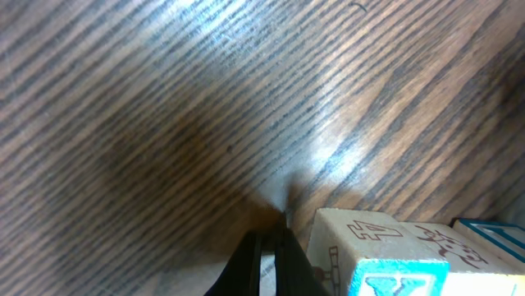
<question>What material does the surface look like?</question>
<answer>Wood</answer>
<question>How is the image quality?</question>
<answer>Somewhat blurry, with glare spots</answer>
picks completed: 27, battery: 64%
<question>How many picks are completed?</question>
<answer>27 picks are completed.</answer>
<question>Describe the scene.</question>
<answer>A close view looks down on a dark brown surface with a wood-grain pattern. Dark gripper tips show at the bottom edge, next to a pale box-like item with dark markings and light blue areas. Part of another blue-edged item is visible at the right edge.</answer>
<question>How much do the fingers need to go left or right to get in line with the point located at (x=361, y=242) in cm? No need to be exact.</question>
<answer>Right by 3 cm.</answer>
